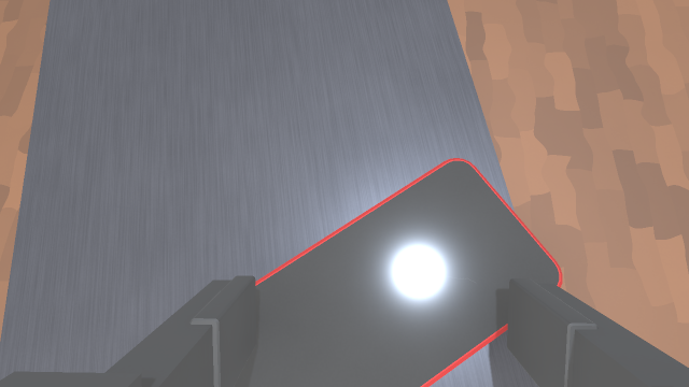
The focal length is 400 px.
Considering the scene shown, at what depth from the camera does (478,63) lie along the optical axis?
0.661ft

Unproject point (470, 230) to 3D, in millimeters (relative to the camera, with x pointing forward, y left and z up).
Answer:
(163, -52, -15)

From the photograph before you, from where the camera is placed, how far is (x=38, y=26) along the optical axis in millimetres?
230

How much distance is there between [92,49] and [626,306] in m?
0.29

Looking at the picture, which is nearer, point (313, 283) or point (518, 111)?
point (313, 283)

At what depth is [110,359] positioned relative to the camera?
6.41 inches

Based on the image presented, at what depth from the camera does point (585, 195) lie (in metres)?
0.17

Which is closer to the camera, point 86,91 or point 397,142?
point 397,142

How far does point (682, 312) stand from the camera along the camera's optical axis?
156mm

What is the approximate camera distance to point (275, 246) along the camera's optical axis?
6.88 inches

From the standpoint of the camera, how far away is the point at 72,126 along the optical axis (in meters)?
0.20

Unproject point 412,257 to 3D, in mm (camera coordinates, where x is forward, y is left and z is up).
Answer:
(161, -28, -26)

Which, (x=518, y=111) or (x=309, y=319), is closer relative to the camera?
(x=309, y=319)

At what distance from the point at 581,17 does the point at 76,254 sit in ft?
0.90

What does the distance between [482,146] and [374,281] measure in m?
0.08

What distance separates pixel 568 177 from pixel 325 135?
0.11 meters

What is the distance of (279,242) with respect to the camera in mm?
175

